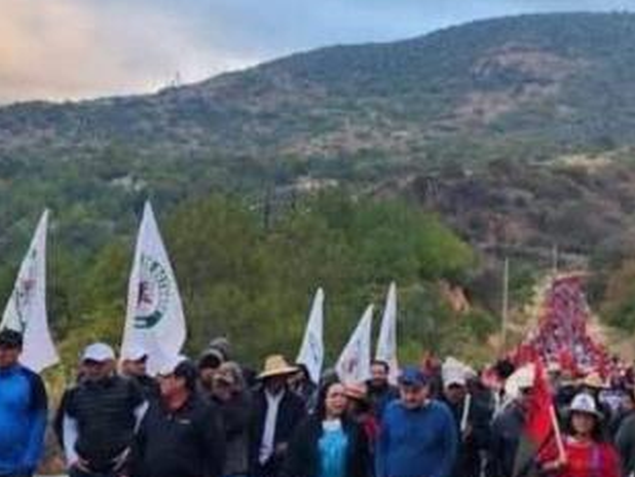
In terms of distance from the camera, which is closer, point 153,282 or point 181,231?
point 153,282

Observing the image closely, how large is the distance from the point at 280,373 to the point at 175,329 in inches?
115

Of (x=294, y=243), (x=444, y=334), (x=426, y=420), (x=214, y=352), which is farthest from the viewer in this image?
(x=444, y=334)

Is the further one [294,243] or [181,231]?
[294,243]

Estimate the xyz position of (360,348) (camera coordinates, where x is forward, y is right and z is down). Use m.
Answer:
(24.24, 0.70, 1.76)

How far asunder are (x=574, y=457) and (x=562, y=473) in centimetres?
21

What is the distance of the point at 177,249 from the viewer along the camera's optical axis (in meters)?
40.8

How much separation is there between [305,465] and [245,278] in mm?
30078

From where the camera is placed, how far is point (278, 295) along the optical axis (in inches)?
1609

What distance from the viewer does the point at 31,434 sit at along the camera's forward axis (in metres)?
11.6

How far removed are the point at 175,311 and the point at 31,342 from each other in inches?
94.3

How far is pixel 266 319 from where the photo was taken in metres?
39.3

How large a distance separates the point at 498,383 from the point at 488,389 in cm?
141

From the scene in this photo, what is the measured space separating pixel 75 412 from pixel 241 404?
2.11 metres

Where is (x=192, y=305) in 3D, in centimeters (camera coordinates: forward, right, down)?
(3954, -316, 171)

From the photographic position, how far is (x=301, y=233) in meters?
52.8

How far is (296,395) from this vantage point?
14598 millimetres

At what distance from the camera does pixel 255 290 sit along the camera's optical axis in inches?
1614

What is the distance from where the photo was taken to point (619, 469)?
12.4 metres

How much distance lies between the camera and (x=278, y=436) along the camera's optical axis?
14.3 meters

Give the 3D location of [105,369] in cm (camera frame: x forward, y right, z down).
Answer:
(1157, -155, 97)

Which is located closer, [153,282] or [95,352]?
[95,352]

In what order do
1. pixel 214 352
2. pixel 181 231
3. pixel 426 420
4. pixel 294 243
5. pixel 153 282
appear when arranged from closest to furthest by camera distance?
pixel 426 420
pixel 214 352
pixel 153 282
pixel 181 231
pixel 294 243
